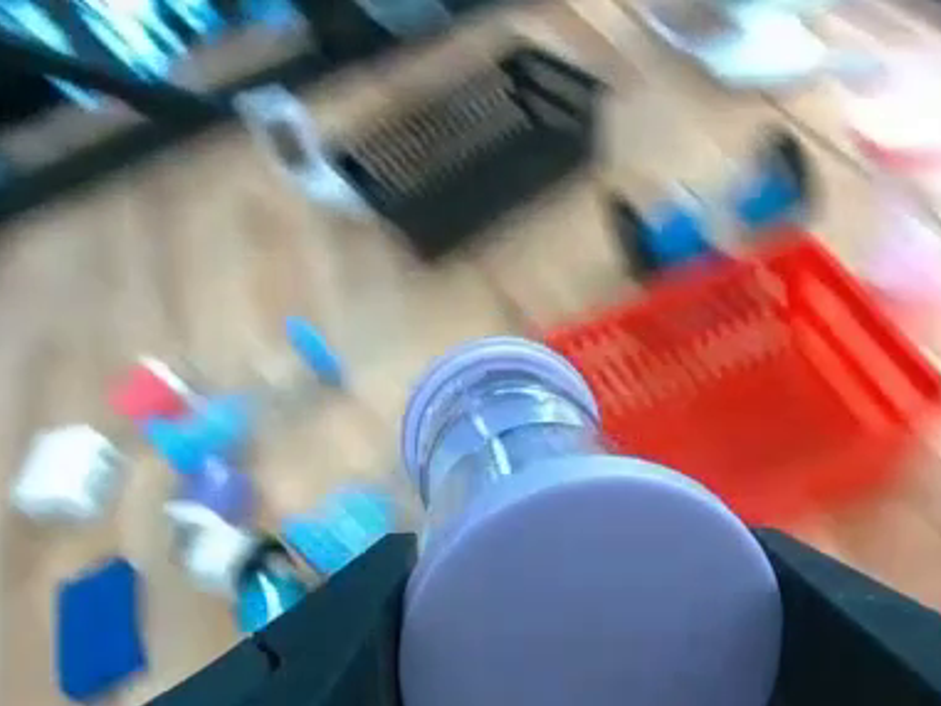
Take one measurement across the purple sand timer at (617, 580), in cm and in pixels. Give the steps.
True size ≈ 4.0 cm
Edges: (411, 578), (774, 582)
Size in the image = sqrt((774 - 411)^2 + (582 - 578)^2) = 363 px
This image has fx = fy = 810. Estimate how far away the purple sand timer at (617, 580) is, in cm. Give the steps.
Depth = focal length * true size / size in the image = 810 * 4.0 / 363 = 8.9 cm
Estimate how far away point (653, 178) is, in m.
0.488
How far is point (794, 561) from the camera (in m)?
0.093
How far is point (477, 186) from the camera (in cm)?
45.8
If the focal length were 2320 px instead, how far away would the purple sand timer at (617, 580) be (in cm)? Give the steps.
Depth = focal length * true size / size in the image = 2320 * 4.0 / 363 = 25.6 cm
